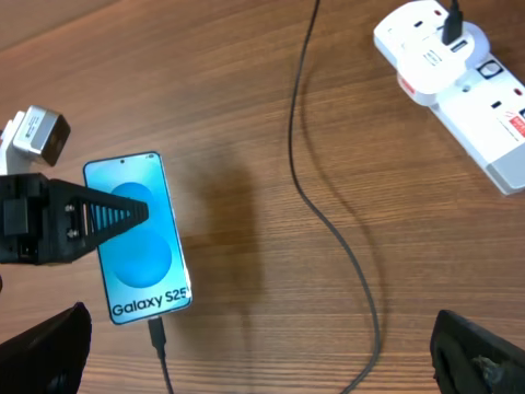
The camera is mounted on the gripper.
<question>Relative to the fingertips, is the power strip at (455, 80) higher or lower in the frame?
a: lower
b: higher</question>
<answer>b</answer>
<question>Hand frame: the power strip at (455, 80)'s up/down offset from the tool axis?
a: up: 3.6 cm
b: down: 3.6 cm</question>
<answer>a</answer>
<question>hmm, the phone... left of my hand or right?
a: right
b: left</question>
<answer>b</answer>
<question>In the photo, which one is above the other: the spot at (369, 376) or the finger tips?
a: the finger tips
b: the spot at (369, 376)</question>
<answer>a</answer>
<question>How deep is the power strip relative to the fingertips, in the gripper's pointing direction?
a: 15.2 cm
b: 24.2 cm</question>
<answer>b</answer>
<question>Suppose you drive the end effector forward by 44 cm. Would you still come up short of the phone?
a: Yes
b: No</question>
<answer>b</answer>
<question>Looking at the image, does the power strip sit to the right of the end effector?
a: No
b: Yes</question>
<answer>b</answer>
